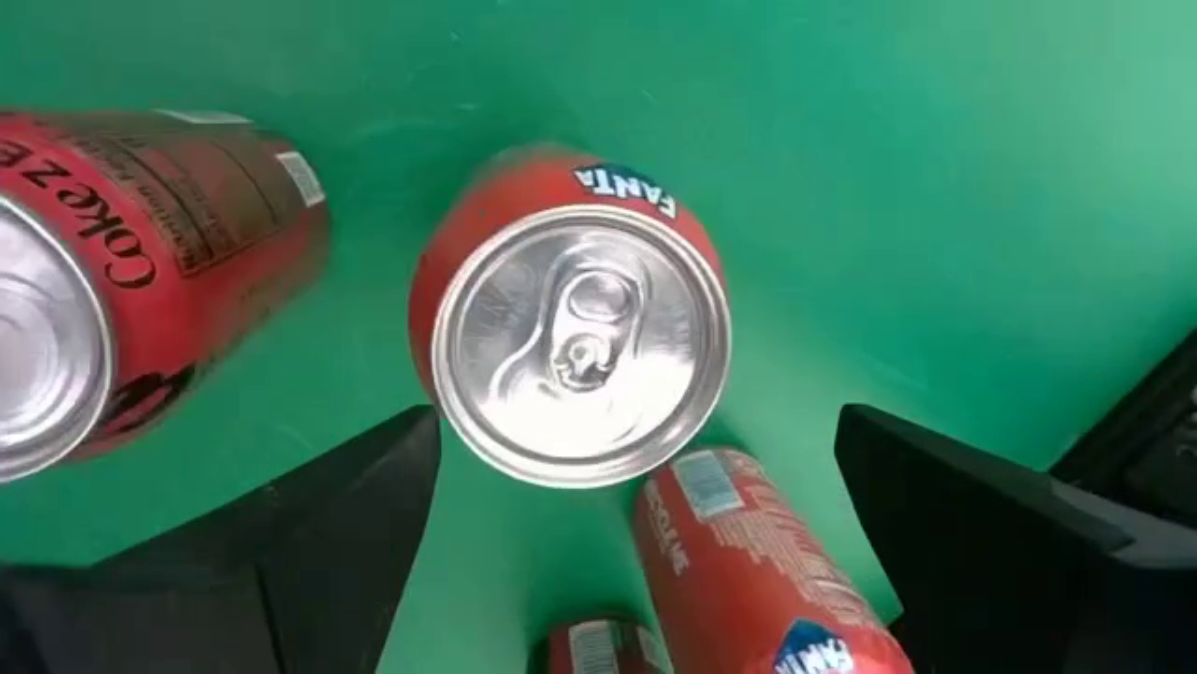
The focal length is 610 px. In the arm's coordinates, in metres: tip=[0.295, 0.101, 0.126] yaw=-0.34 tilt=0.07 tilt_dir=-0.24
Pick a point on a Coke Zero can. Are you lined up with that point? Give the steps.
Coke Zero can: pixel (129, 263)
Where the gripper would land: (648, 416)
Error right in the image: about -0.089 m
Error up in the image: about 0.030 m
Image right, in the arm's axes = (cos(yaw), sin(yaw)) = (cos(-0.34), sin(-0.34)) = (0.943, -0.333)
Image up, in the arm's axes = (-sin(yaw), cos(yaw)) = (0.333, 0.943)
Move = error right * image right + error up * image up = -0.089 * (0.943, -0.333) + 0.030 * (0.333, 0.943) = (-0.074, 0.058) m
Target = tip + move = (0.295, 0.101) + (-0.074, 0.058) = (0.221, 0.159) m
Length of the move = sqrt((-0.074)^2 + 0.058^2) = 0.094 m
Lined up (within 0.02 m)? 0.094 >= 0.02, so no
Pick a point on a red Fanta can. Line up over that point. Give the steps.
Red Fanta can: pixel (569, 347)
Where the gripper would land: (648, 416)
Error right in the image: about -0.016 m
Error up in the image: about 0.015 m
Image right, in the arm's axes = (cos(yaw), sin(yaw)) = (cos(-0.34), sin(-0.34)) = (0.943, -0.333)
Image up, in the arm's axes = (-sin(yaw), cos(yaw)) = (0.333, 0.943)
Move = error right * image right + error up * image up = -0.016 * (0.943, -0.333) + 0.015 * (0.333, 0.943) = (-0.010, 0.019) m
Target = tip + move = (0.295, 0.101) + (-0.010, 0.019) = (0.285, 0.120) m
Length of the move = sqrt((-0.010)^2 + 0.019^2) = 0.021 m
Already lined up (within 0.02 m)? 0.021 >= 0.02, so no
